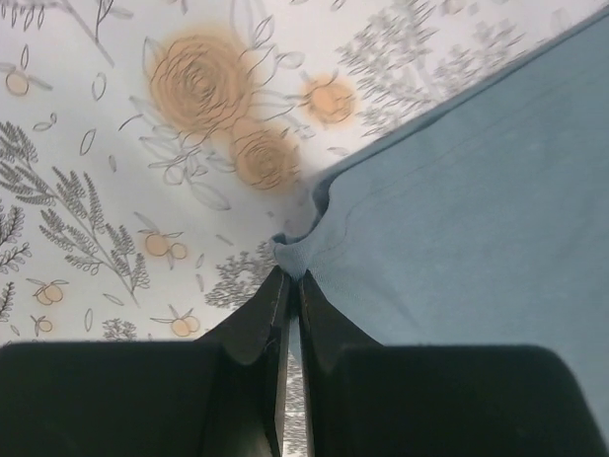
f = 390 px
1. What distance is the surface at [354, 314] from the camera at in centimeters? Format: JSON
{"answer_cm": 20.7}
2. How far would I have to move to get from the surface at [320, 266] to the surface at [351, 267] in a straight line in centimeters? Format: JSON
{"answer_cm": 1.6}
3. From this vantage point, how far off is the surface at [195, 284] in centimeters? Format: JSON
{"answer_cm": 19.5}
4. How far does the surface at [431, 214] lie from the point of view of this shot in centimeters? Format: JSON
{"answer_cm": 19.2}
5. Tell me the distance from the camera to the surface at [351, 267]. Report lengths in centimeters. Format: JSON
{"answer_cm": 19.8}
